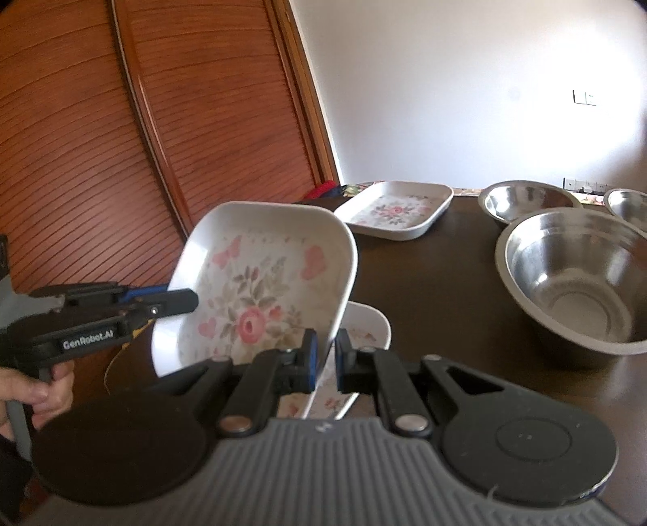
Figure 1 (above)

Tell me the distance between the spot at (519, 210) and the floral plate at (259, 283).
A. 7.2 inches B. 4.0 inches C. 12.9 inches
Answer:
C.
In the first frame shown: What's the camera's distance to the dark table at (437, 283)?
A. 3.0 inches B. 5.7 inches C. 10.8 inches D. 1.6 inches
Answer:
C.
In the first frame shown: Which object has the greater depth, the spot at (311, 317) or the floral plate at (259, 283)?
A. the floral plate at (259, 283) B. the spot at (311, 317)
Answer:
A.
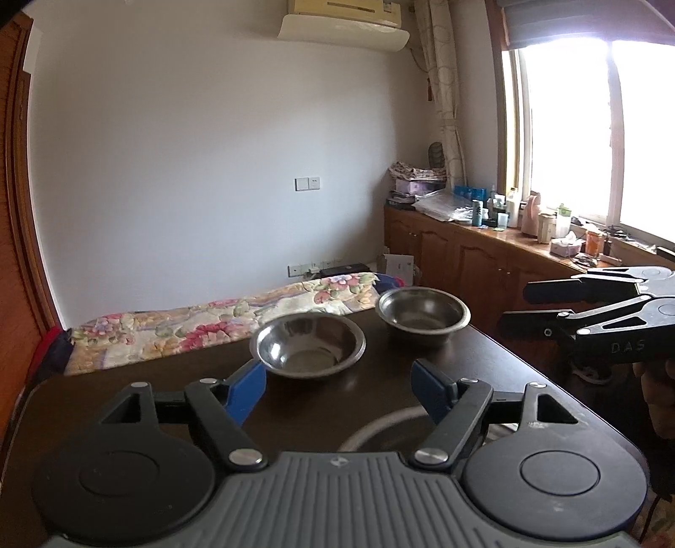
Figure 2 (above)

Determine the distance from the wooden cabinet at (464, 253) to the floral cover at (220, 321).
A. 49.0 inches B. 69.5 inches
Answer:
A.
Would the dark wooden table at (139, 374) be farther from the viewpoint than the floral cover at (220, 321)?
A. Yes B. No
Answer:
B.
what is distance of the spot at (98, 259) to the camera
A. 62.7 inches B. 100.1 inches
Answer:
A.
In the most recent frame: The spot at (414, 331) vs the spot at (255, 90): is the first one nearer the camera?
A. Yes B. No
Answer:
A.
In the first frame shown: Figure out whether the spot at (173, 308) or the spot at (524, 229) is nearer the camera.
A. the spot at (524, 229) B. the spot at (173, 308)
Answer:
B.
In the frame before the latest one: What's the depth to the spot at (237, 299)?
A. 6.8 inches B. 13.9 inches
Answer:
A.
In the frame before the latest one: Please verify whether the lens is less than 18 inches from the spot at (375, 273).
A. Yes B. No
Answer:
A.
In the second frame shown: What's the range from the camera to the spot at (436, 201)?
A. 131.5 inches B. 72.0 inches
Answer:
B.
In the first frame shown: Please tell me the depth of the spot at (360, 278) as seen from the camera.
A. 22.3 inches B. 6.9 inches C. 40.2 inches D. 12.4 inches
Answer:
D.
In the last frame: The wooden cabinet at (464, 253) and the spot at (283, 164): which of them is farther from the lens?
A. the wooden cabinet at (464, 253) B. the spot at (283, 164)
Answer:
B.
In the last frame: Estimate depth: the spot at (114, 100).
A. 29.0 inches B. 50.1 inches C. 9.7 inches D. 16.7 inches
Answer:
B.
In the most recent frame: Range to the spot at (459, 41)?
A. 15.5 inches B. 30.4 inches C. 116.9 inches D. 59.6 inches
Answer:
D.
